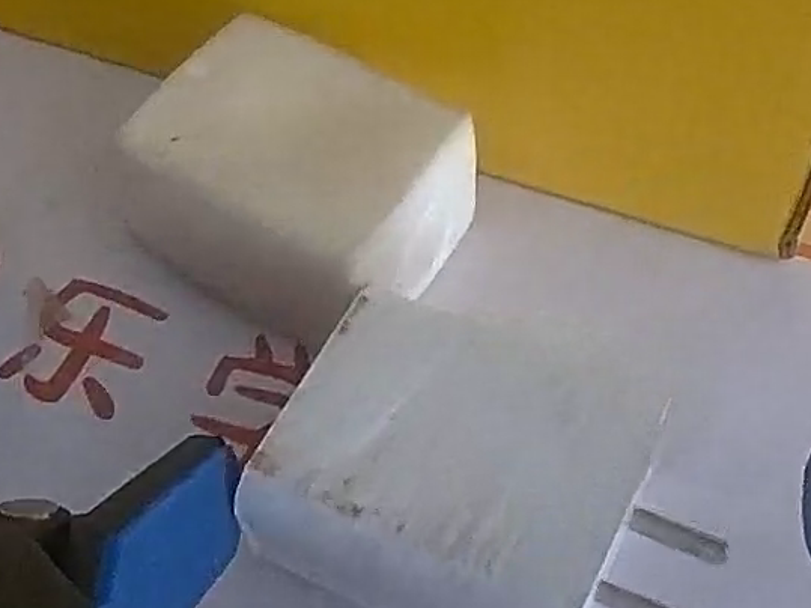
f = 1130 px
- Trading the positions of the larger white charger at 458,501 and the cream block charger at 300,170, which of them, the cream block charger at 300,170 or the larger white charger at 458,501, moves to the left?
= the larger white charger
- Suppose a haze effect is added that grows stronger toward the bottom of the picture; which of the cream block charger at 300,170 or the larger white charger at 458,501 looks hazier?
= the larger white charger
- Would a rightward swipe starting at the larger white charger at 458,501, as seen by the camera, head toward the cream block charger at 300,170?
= no
